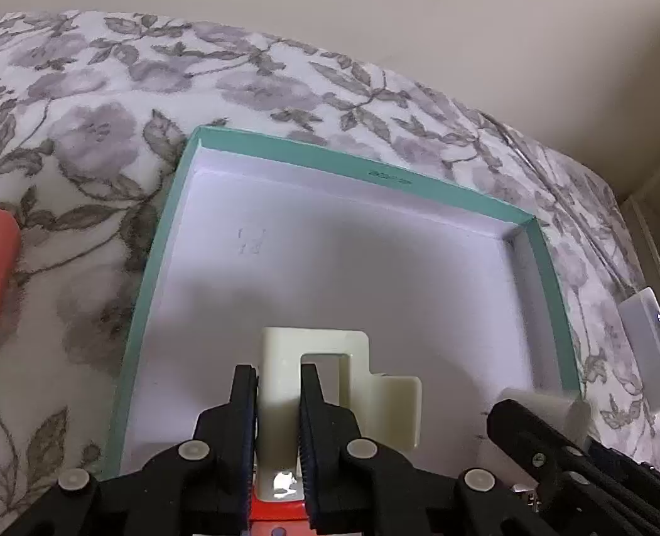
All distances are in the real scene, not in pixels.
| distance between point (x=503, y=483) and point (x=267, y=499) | 2.5 in |
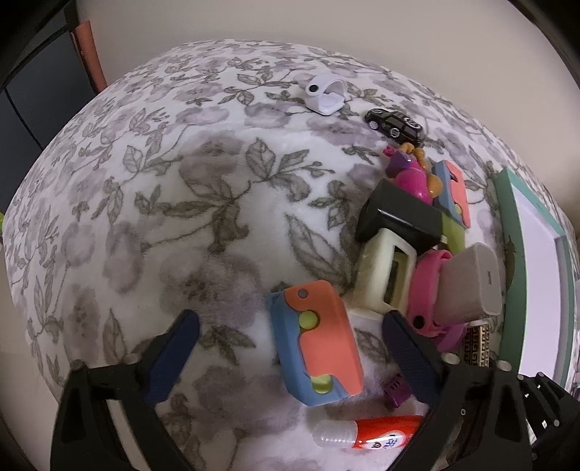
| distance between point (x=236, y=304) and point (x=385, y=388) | 4.4 in |
